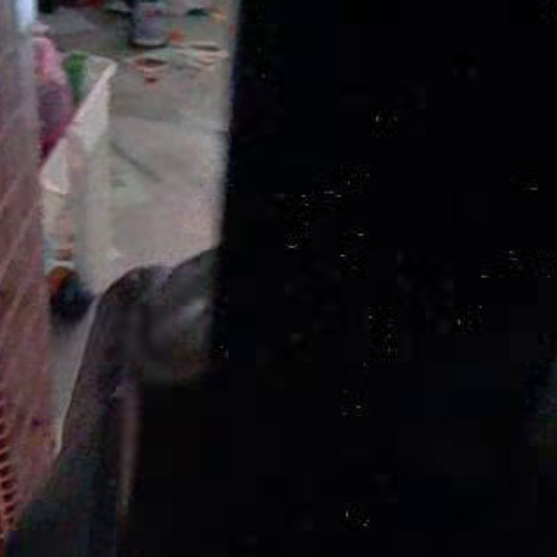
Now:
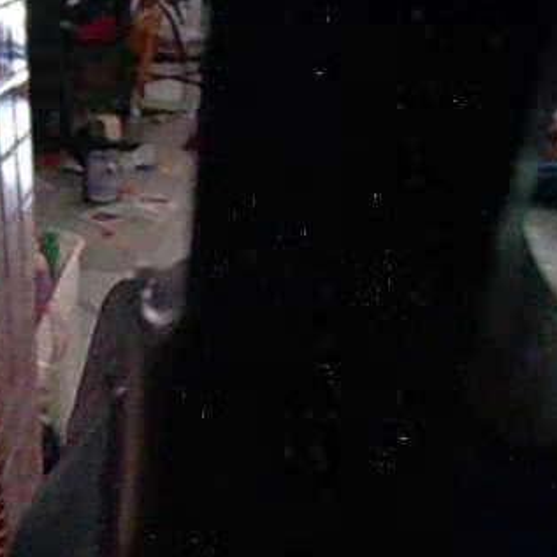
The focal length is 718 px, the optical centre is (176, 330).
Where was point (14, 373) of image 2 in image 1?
[5, 176]
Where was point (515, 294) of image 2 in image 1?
on the gripper
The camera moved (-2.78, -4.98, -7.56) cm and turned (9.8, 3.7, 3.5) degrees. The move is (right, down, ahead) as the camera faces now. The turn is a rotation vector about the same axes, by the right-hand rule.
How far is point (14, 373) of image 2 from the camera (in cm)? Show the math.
Same point in image 1: (5, 176)
Lens distortion: small
Corrected for the turn = (5, 176) rotated by (-9.8, -3.7, -3.5) degrees = (-46, 311)
Shift in y = 311 − 373 = -62 px
Pixels from centre = 311 − 330 = -19 px
Depth = (focal length × move down − pixels from centre × move ahead) ÷ shift = (718 × (-4.98) − (-19) × (-7.56)) ÷ (-62) = (-3575.64 − 143.64) ÷ (-62) = -3719.28 ÷ (-62) = 60.0 cm
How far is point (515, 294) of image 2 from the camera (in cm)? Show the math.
Same point in image 1: it moves with the camera, so can't triangulate
Estimated depth ≈ 5.7 cm
